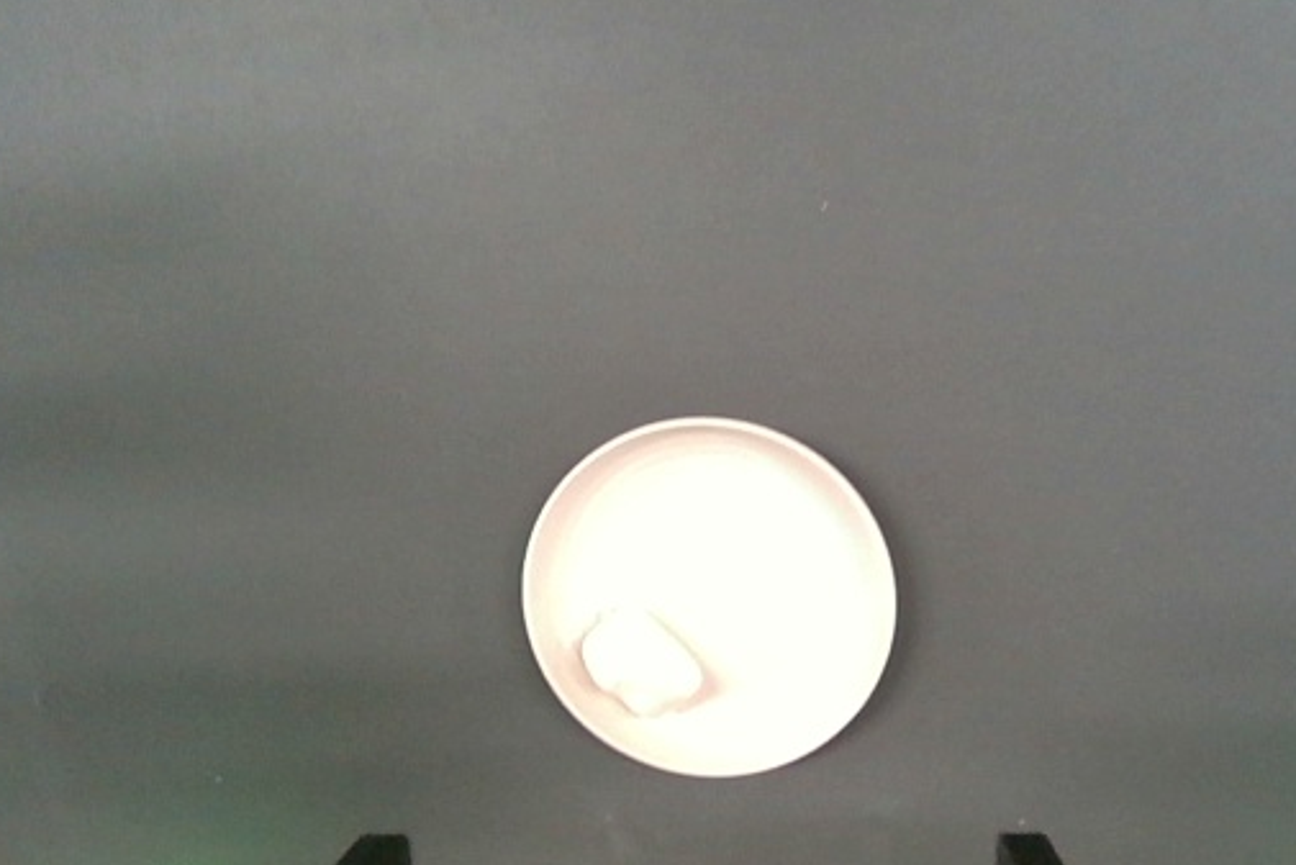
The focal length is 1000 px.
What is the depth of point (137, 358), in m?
0.534
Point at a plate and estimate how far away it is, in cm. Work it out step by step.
Position in the image: (709, 573)
Edges: (524, 598), (894, 598)
Apparent size = 894 - 524 = 370 px
Real size ≈ 19.5 cm
Distance from the camera = focal length · real size / apparent size = 1000 · 19.5 / 370 = 52.7 cm
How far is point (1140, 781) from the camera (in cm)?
55.5
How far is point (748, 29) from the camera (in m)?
0.473
